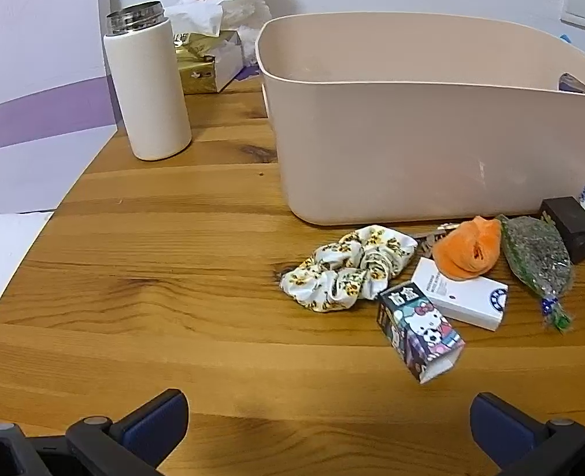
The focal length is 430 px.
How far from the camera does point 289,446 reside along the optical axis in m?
0.20

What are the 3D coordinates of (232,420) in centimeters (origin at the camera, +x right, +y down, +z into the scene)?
(-3.3, 9.3, 20.8)

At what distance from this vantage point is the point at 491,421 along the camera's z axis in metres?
0.11

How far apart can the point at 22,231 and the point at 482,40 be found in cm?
86.3

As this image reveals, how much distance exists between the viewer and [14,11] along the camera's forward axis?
586 millimetres

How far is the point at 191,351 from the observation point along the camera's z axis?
24.2 cm

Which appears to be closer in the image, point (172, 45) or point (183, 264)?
point (183, 264)

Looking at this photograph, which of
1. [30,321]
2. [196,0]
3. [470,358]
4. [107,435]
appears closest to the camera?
[107,435]

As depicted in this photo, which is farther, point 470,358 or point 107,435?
point 470,358

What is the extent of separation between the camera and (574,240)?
25.7cm

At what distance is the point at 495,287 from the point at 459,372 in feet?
0.20

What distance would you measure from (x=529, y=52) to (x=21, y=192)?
91.9 cm

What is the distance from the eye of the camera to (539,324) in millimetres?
234

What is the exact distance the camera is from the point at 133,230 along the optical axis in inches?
13.17

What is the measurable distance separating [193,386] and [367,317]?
0.11m

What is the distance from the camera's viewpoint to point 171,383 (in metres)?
0.23

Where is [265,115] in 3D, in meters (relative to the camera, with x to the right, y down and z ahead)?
(-0.032, -0.137, 0.469)

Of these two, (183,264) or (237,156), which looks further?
(237,156)

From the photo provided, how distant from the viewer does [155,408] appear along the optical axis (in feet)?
0.38

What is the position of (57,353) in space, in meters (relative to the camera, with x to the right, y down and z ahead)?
(-0.157, 0.071, 0.247)

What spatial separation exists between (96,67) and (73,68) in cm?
5.0

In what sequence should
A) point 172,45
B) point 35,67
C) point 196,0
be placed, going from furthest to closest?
point 35,67
point 196,0
point 172,45

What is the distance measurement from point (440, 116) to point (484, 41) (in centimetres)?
23.2
